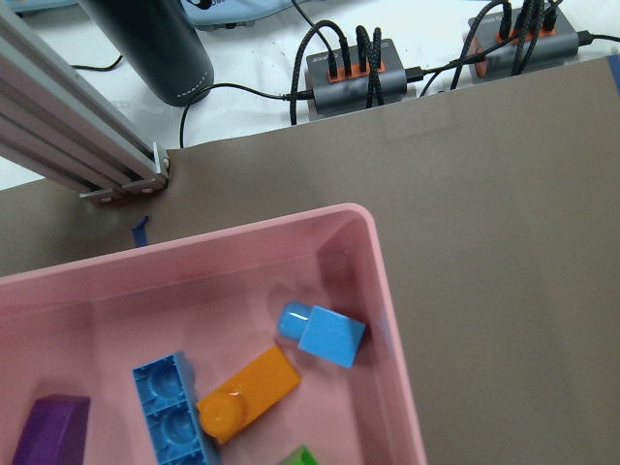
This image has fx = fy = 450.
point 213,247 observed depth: 26.9 cm
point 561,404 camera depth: 32.0 cm
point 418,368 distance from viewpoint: 33.0 cm
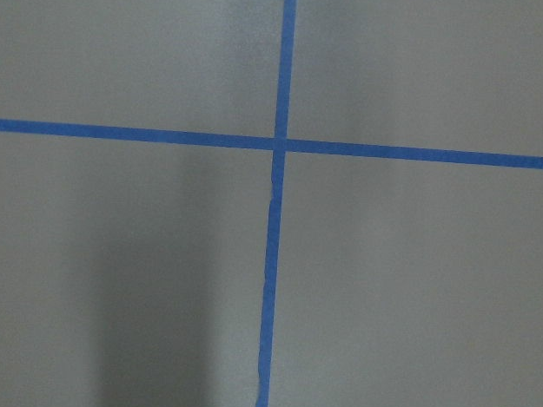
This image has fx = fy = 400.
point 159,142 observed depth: 32.2 cm
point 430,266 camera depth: 32.8 cm
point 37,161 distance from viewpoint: 31.8 cm
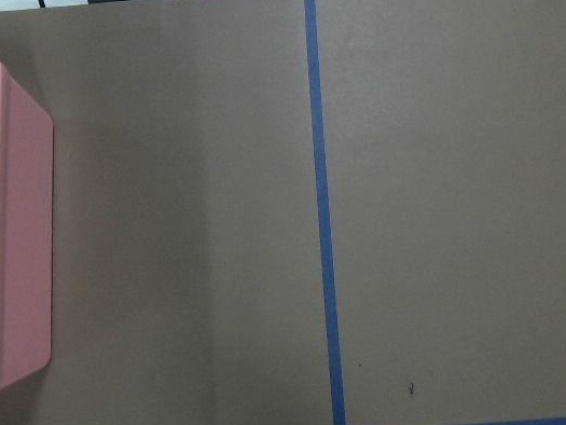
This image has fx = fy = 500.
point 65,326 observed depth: 42.2 cm
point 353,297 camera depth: 42.3 cm
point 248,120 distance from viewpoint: 44.9 cm
